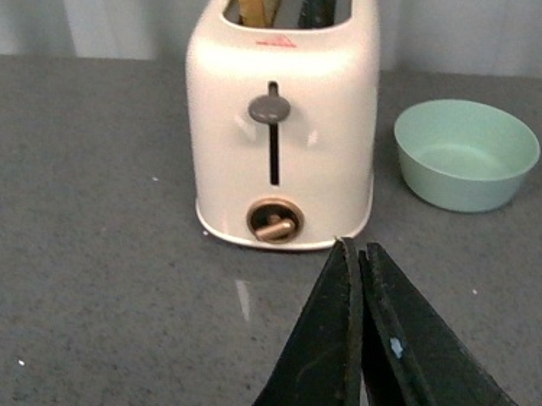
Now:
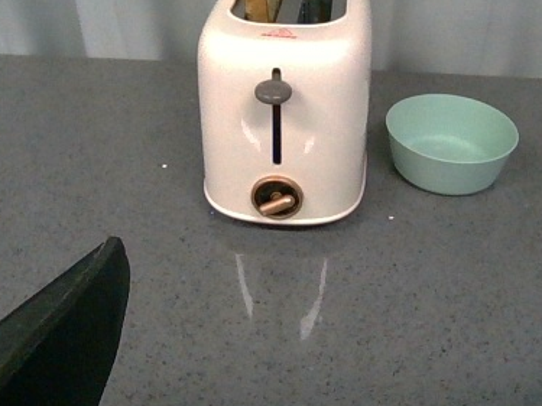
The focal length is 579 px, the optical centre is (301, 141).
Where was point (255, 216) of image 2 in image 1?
[251, 239]
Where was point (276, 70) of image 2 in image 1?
[273, 83]
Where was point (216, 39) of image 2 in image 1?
[207, 48]
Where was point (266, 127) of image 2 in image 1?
[263, 146]
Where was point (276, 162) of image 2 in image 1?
[274, 183]
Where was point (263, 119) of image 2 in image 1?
[259, 137]
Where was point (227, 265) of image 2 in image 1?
[221, 294]
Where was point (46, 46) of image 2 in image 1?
[33, 45]
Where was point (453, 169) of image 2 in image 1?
[468, 186]
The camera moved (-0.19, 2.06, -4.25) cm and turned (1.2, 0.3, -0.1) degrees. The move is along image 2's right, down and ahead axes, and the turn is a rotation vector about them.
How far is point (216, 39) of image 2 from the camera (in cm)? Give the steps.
In image 1: (207, 48)
Lens distortion: small
Corrected for the turn = (207, 48) rotated by (-1.2, -0.3, 0.1) degrees = (204, 60)
Parallax in y = 60 − 39 = 21 px
Pixels from centre = 60 − 141 = -81 px
Depth = (focal length × move down − pixels from centre × move ahead) ÷ parallax = (579 × 2.06 − (-81) × (-4.25)) ÷ 21 = (1192.74 − 344.25) ÷ 21 = 848.49 ÷ 21 = 40.4 cm
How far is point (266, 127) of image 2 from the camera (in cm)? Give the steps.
In image 1: (263, 146)
Lens distortion: small
Corrected for the turn = (263, 146) rotated by (-1.2, -0.3, 0.1) degrees = (260, 158)
Parallax in y = 158 − 127 = 31 px
Pixels from centre = 158 − 141 = 17 px
Depth = (focal length × move down − pixels from centre × move ahead) ÷ parallax = (579 × 2.06 − 17 × (-4.25)) ÷ 31 = (1192.74 − (-72.25)) ÷ 31 = 1264.99 ÷ 31 = 40.8 cm
